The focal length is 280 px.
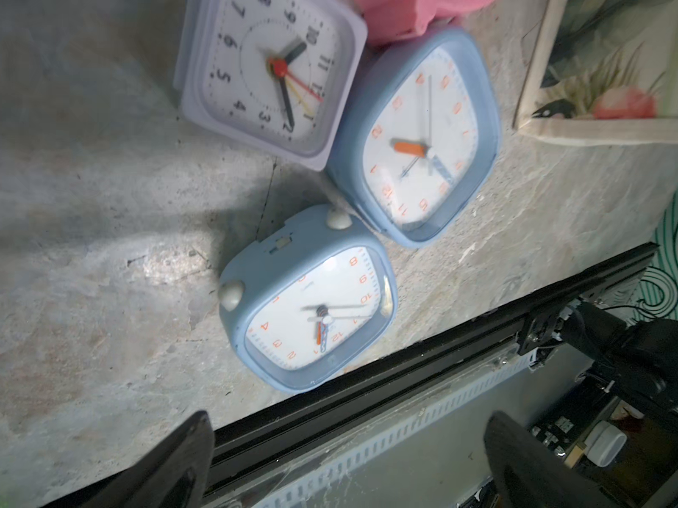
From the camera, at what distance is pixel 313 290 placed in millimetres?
157

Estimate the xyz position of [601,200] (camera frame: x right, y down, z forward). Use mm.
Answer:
(321, -61, 338)

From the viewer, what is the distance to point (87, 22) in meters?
0.11

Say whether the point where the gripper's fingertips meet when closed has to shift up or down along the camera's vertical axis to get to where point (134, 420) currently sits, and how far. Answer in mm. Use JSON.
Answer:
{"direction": "down", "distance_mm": 44}

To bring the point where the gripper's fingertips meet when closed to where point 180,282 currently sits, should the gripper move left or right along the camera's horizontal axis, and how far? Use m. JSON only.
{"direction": "left", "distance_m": 0.089}

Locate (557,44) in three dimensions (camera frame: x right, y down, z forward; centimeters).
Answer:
(15.2, -13.6, 19.5)

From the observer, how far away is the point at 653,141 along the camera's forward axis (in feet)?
0.53

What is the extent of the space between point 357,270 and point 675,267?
28.00 inches

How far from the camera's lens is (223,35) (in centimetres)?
11.3

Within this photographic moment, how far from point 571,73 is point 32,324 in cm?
33.6

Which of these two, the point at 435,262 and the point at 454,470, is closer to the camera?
the point at 435,262

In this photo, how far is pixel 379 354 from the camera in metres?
0.26

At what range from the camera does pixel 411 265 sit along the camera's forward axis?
0.23 metres

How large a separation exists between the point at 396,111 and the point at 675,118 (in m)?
0.16

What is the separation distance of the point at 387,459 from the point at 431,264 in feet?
0.81

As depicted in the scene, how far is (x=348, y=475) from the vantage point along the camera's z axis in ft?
1.03

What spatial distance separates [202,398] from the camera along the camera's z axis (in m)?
0.20

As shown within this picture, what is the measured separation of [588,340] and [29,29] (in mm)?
536

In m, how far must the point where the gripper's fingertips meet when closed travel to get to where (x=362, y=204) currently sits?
0.10

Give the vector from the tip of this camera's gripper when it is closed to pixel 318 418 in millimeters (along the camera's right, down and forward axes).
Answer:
(-21, 85, 158)

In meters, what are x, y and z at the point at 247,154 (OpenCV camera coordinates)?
(-0.047, -0.047, 0.148)

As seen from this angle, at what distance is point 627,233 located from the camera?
0.42 meters

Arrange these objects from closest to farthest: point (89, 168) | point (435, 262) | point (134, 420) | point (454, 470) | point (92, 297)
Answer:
point (89, 168) < point (92, 297) < point (134, 420) < point (435, 262) < point (454, 470)

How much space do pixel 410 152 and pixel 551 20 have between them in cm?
14.8

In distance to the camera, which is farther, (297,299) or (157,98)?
(297,299)

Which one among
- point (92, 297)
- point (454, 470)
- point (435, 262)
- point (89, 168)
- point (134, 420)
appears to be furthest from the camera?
point (454, 470)
